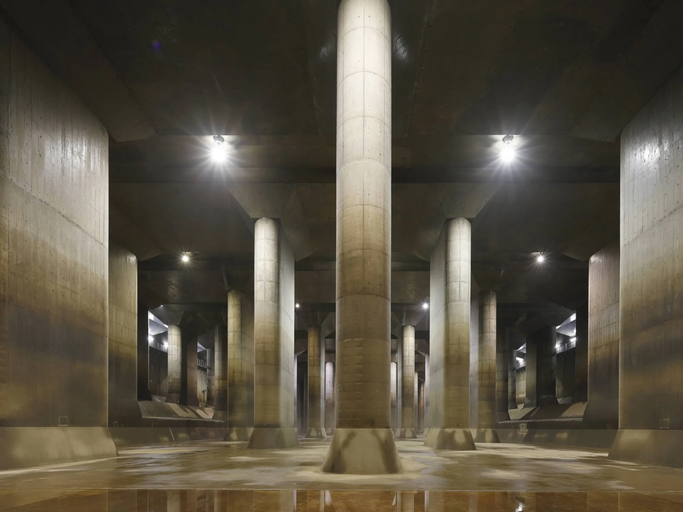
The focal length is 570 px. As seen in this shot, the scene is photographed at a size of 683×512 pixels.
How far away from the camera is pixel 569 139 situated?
18.9 meters

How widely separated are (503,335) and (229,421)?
83.3ft

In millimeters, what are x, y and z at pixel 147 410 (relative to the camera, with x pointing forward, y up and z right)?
(35248, -9431, -11827)

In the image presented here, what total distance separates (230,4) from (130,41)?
295 centimetres

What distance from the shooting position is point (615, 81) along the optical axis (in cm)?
1522

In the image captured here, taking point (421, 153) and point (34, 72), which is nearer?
point (34, 72)

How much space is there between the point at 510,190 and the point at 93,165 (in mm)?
15548

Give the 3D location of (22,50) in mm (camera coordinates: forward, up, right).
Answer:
(13274, 4701, -7285)

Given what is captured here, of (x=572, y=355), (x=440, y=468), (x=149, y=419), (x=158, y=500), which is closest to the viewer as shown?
(x=158, y=500)

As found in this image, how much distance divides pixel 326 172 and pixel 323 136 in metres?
3.05

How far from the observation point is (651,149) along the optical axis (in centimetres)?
1514

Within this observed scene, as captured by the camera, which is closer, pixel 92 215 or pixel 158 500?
pixel 158 500

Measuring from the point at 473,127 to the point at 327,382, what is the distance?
5078 cm

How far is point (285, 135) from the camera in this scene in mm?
18438

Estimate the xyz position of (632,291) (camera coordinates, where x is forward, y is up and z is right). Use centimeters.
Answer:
(1576, -99, 817)

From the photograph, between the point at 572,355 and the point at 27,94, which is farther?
the point at 572,355

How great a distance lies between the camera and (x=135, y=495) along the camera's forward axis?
753 centimetres

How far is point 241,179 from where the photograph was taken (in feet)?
72.6

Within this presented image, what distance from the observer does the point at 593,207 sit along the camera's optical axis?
24.3 metres

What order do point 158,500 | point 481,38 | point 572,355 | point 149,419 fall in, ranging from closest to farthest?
point 158,500, point 481,38, point 149,419, point 572,355

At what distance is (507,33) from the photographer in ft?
45.5

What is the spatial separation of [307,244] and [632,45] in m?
17.9

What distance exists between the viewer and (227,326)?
45.0 meters
